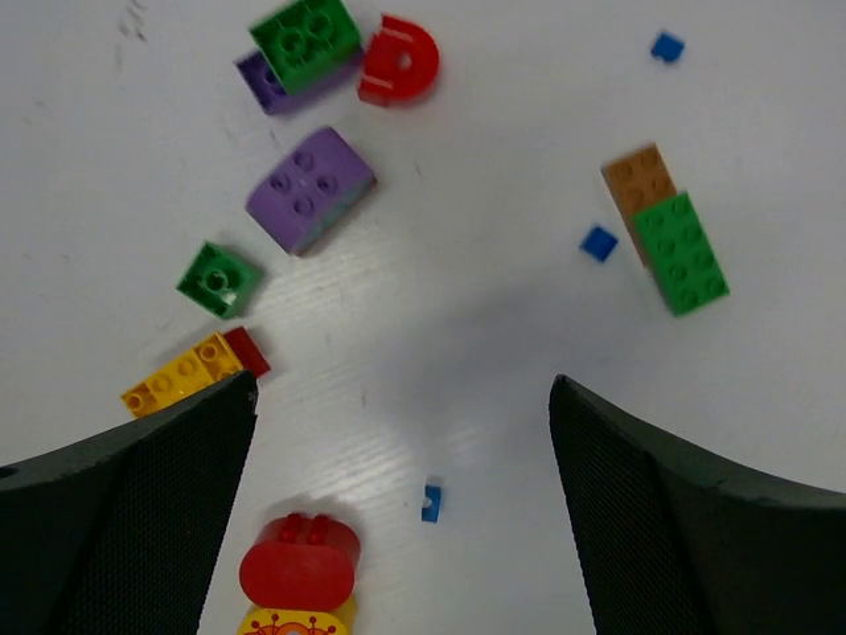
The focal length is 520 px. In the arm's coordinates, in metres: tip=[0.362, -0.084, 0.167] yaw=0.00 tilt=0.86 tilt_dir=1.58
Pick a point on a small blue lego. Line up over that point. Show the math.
Small blue lego: at (600, 241)
Spot straight below the gripper: (414, 346)
Offset right in the image ≈ 0.106 m
Offset up in the image ≈ 0.062 m
Image right, in the arm's axes = (cos(yaw), sin(yaw)) = (cos(0.00), sin(0.00)) = (1.000, 0.000)
Image up, in the arm's axes = (-sin(yaw), cos(yaw)) = (0.000, 1.000)
Move = offset right × image right + offset up × image up = 0.106 × (1.000, 0.000) + 0.062 × (0.000, 1.000) = (0.106, 0.062) m
Goal = tip + move = (0.362, -0.084) + (0.106, 0.062) = (0.468, -0.022) m
Length of the move = √(0.106² + 0.062²) = 0.123 m
Lined up already (within 0.02 m)? 0.123 ≥ 0.02, so no
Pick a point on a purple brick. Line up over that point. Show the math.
Purple brick: at (309, 191)
Spot straight below the gripper: (414, 346)
Offset right in the image ≈ -0.051 m
Offset up in the image ≈ 0.079 m
Image right, in the arm's axes = (cos(yaw), sin(yaw)) = (cos(0.00), sin(0.00)) = (1.000, 0.000)
Image up, in the arm's axes = (-sin(yaw), cos(yaw)) = (0.000, 1.000)
Move = offset right × image right + offset up × image up = -0.051 × (1.000, 0.000) + 0.079 × (0.000, 1.000) = (-0.051, 0.079) m
Goal = tip + move = (0.362, -0.084) + (-0.051, 0.079) = (0.311, -0.005) m
Length of the move = √((-0.051)² + 0.079²) = 0.094 m
Lined up already (within 0.02 m)? 0.094 ≥ 0.02, so no
